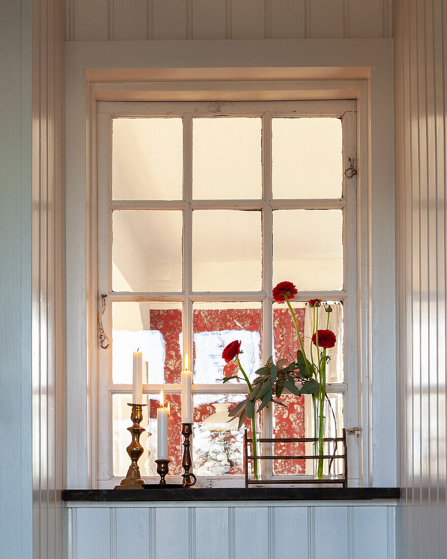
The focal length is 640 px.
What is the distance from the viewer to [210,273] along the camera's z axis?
7.24 ft

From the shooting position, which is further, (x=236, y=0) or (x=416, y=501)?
(x=236, y=0)

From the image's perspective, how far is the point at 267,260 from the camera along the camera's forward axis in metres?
2.19

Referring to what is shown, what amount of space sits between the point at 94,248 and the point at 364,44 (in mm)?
1101

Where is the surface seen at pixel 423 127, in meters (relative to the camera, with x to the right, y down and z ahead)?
(0.52, -0.40, 1.68)

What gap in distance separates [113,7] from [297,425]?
4.90 feet

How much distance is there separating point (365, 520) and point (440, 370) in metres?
0.67

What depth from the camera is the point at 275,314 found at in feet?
7.20

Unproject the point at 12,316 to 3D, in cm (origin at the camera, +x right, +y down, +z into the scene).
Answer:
(-53, 9, 162)

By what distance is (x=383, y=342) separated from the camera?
2008 mm

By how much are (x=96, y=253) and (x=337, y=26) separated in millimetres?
1088

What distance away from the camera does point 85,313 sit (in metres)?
2.01

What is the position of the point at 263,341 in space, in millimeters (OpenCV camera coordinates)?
(137, 209, 2178)

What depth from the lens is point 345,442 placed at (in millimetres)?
2006

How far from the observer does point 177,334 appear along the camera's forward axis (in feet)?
7.20

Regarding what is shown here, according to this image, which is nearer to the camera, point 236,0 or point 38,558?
point 38,558

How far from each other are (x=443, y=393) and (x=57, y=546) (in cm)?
115

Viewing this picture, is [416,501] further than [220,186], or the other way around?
[220,186]

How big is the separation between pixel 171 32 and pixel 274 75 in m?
0.36

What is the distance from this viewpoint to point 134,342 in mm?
2188

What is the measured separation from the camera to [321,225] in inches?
87.2
